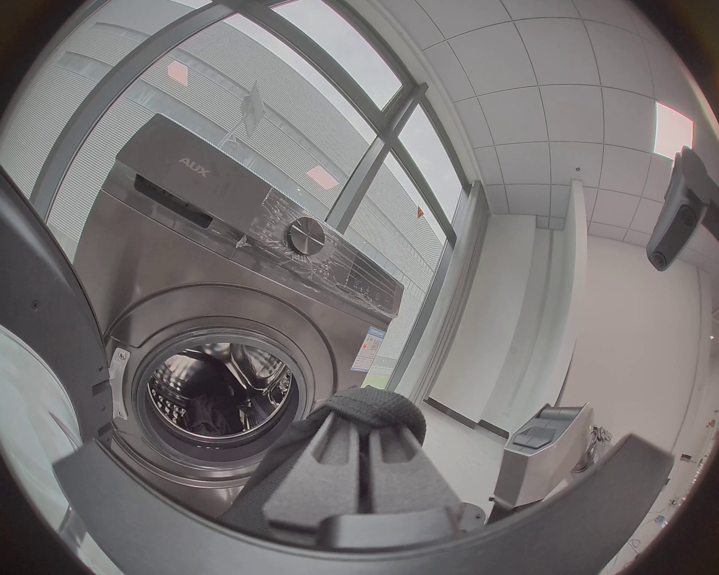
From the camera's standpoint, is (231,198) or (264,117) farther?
(264,117)

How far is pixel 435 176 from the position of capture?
5.887ft

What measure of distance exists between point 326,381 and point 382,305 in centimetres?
20.3

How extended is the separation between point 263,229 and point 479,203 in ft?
9.196

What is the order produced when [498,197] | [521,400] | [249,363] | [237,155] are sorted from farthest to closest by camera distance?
[498,197], [521,400], [237,155], [249,363]

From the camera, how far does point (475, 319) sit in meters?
2.222

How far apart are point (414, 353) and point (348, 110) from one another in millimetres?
2204

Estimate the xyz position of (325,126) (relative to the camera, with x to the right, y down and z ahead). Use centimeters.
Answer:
(-22.0, -104.2, 102.8)

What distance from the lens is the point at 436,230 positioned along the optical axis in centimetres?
201.3

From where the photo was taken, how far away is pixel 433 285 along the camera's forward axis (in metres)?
2.116

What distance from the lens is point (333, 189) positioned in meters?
1.191

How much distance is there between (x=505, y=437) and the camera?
155.4 cm

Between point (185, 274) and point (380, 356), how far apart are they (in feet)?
6.006

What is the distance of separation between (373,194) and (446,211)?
1210 mm

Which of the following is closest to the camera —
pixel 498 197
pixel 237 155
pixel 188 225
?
pixel 188 225

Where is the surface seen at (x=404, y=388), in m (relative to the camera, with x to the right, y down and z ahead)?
(0.452, 1.035, 1.806)

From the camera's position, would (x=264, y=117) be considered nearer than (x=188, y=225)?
No

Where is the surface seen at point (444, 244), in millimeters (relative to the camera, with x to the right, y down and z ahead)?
(1015, -507, 2191)

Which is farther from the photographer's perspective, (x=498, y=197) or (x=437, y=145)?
(x=498, y=197)

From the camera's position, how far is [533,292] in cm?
191.5

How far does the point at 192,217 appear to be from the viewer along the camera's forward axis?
0.614 feet

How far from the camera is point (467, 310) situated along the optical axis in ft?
7.595

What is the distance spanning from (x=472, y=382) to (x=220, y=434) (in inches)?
97.57
